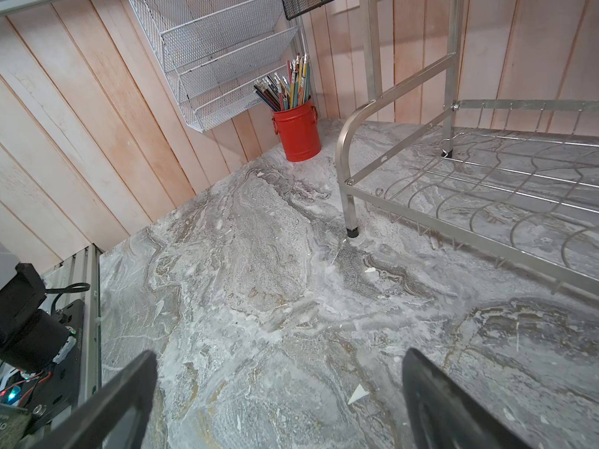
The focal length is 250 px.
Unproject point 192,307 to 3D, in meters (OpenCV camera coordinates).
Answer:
(-0.153, 0.110, 0.347)

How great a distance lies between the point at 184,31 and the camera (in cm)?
45.7

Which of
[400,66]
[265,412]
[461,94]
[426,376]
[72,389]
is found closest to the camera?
[426,376]

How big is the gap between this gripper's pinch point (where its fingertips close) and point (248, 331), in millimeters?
221

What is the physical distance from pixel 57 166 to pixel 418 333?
0.713 meters

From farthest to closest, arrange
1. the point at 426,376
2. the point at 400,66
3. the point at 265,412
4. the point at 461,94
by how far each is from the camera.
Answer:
the point at 400,66 → the point at 461,94 → the point at 265,412 → the point at 426,376

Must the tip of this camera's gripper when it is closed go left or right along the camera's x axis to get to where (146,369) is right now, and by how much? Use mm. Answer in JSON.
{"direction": "left", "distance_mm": 39}

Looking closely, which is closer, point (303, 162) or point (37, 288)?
point (37, 288)

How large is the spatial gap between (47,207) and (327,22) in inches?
31.09

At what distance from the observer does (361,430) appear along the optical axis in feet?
0.681

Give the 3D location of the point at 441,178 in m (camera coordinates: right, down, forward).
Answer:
(0.222, -0.069, 0.417)

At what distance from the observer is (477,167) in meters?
0.414

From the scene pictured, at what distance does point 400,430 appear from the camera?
20.3 centimetres

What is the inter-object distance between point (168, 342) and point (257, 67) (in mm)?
581

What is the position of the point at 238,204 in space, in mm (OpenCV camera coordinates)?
(-134, -40, 528)

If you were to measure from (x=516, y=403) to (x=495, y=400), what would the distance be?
1.2 centimetres

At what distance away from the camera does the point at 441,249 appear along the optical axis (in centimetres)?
31.8

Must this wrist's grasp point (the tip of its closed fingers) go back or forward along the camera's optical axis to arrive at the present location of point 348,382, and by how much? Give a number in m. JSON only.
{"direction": "forward", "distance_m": 0.140}

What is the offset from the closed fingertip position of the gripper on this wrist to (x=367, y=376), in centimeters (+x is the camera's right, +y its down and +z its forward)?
(6.9, 7.9, 14.0)

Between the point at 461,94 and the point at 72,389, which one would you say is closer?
the point at 72,389

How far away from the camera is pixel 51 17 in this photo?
0.420m

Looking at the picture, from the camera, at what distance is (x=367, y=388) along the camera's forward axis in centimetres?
22.8

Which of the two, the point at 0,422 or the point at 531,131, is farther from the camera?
the point at 531,131

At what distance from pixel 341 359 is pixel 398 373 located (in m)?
0.050

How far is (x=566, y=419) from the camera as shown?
0.625 feet

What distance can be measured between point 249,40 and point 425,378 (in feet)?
2.207

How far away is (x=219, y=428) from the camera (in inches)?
9.07
